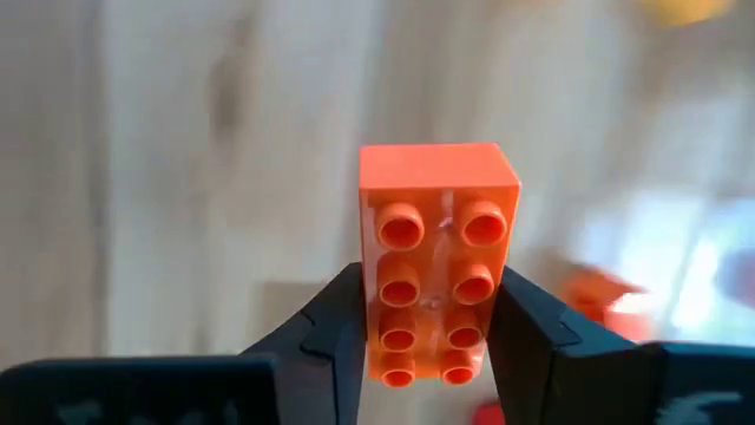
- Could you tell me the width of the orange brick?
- roughly 3.0 centimetres
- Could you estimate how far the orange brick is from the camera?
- Depth: 7.9 centimetres.
